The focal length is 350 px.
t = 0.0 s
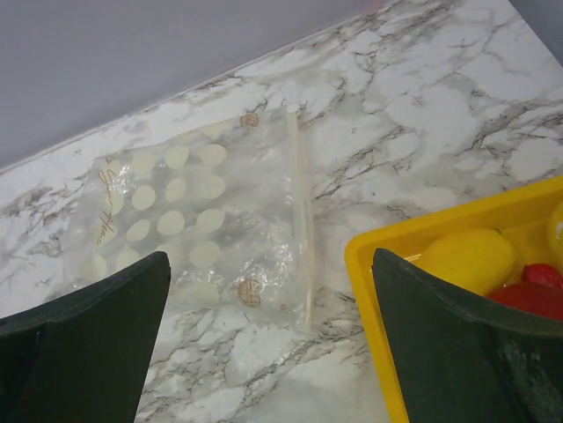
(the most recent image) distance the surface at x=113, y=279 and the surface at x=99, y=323 About 1.9 cm.
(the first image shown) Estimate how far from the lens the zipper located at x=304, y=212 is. About 38.4 cm.
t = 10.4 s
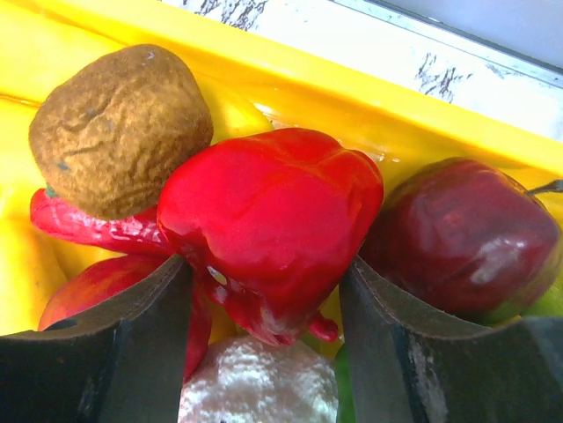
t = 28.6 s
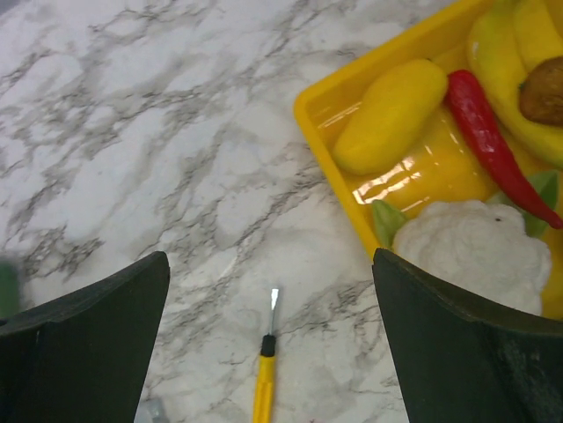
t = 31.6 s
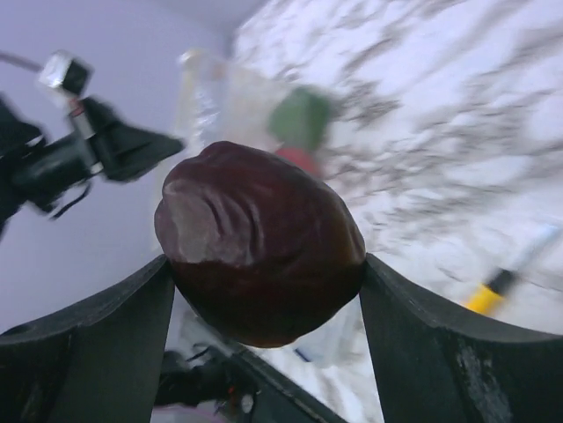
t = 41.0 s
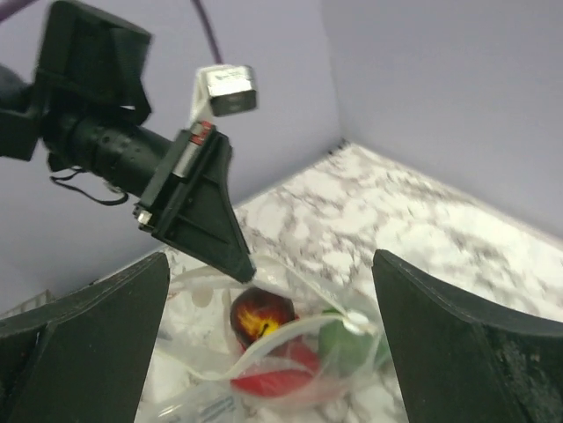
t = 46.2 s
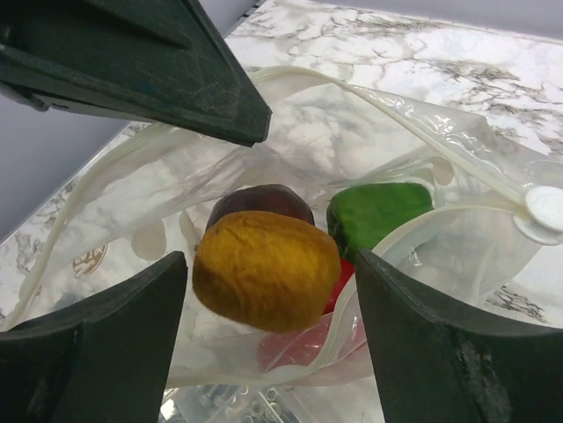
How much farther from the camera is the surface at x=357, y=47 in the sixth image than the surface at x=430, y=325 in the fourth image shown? 41.4 cm.
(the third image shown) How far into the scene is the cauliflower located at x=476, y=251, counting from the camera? About 24.7 cm.
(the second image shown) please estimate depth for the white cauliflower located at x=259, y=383 About 14.3 cm.
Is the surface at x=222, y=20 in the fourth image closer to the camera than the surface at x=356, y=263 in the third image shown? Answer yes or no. No.
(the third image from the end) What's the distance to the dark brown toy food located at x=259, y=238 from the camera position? About 11.2 cm.
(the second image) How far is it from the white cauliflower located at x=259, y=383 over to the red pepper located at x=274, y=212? About 8.2 cm.
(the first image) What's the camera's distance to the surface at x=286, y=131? About 43.0 cm.
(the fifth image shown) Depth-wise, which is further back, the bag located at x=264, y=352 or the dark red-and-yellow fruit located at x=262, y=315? The dark red-and-yellow fruit.
